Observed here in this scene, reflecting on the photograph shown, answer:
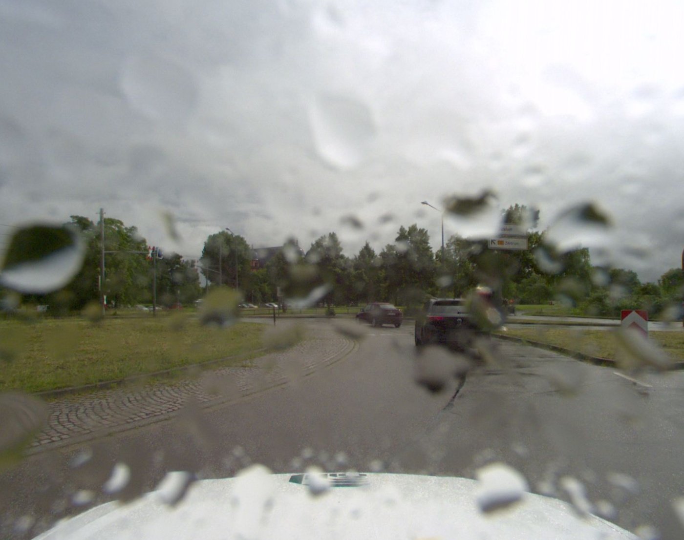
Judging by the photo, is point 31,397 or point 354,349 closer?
point 31,397

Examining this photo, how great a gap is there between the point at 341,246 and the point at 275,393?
4753 centimetres

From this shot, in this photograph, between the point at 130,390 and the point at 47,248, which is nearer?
the point at 130,390

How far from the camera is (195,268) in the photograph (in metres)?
50.9

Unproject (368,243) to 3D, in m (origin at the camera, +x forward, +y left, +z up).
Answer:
(61.19, -3.20, 3.24)

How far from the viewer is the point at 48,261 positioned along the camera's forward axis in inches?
2712

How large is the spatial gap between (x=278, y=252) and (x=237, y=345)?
5313cm

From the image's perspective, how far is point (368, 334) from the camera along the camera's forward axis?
65.4ft

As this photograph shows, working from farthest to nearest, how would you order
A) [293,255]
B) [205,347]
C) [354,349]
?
[293,255] > [354,349] > [205,347]

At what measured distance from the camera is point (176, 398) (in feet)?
21.5

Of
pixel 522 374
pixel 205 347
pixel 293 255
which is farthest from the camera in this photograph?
pixel 293 255

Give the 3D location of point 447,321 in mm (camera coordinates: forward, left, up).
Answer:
(12190, -2671, -1330)

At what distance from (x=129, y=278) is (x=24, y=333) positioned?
51.4 meters

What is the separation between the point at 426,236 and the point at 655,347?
3615 cm

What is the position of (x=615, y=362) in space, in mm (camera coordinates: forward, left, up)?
(10982, -6189, -2085)

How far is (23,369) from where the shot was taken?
805 cm

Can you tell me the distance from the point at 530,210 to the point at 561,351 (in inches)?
1187

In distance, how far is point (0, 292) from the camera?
5390 cm

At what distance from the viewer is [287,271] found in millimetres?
63487

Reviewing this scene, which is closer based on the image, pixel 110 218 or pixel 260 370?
pixel 260 370

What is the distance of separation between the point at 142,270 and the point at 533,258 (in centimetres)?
6379

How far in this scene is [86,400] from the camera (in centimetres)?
638

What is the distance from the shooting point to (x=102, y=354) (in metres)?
10.1
